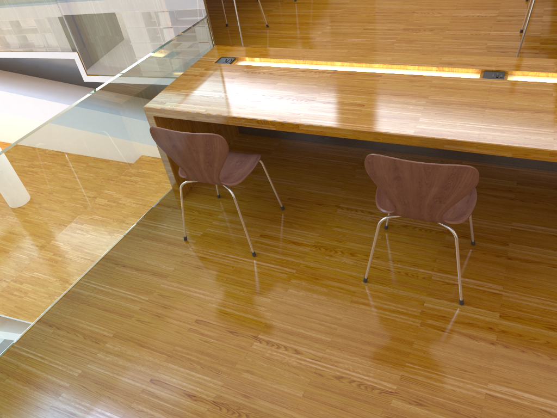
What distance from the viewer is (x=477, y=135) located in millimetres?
1853

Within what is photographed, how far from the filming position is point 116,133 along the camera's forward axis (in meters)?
2.43

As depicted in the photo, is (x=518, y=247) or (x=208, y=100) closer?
(x=518, y=247)

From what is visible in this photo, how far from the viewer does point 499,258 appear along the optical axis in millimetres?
2156

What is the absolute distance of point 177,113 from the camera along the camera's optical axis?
237 cm

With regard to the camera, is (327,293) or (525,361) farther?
(327,293)

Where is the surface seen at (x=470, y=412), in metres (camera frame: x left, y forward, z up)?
(-0.66, 1.66, -0.70)

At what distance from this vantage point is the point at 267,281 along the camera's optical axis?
2.25 meters

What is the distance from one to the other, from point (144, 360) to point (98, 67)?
2.25 meters

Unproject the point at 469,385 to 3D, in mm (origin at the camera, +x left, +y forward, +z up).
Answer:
(-689, 1738, -634)

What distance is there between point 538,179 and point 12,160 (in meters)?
2.51

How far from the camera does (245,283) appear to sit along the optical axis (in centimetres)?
225

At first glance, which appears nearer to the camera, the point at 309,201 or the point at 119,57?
the point at 309,201

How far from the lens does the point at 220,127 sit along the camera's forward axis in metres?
3.06

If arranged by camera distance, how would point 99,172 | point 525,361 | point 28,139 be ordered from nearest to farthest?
point 525,361, point 28,139, point 99,172

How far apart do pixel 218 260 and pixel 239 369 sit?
0.63 meters

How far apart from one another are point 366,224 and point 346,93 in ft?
2.15

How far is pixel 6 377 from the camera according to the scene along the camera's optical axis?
2046 millimetres

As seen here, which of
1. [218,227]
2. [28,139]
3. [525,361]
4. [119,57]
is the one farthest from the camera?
[119,57]

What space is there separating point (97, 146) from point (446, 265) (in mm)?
1737

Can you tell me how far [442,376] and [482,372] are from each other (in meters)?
0.14

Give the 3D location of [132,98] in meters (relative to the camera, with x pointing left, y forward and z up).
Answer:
(0.75, 2.47, 0.57)

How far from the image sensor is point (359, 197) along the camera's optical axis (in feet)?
8.55
